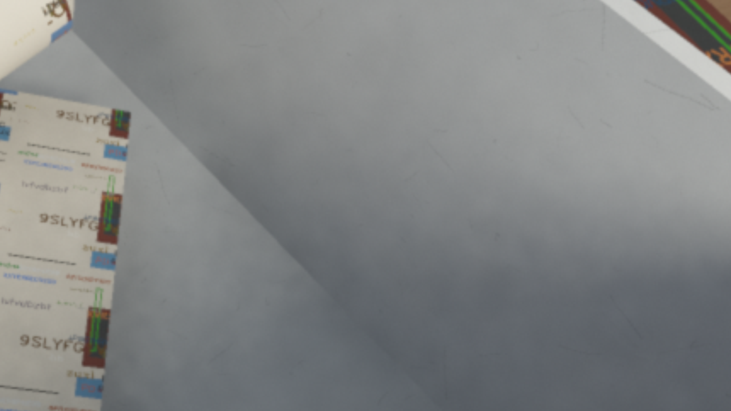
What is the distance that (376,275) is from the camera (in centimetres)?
53.1

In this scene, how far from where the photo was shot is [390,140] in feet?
1.60

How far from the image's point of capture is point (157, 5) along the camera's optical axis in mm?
580

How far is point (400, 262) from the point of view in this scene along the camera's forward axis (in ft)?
1.69

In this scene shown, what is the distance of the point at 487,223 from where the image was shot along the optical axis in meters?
0.46

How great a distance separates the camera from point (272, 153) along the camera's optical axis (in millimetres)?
555

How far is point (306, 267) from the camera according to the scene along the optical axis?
22.46 inches

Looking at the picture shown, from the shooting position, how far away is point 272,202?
57.1 centimetres

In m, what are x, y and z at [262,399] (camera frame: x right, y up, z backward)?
(-0.044, -0.082, -0.517)

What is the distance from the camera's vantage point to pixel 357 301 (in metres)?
0.55
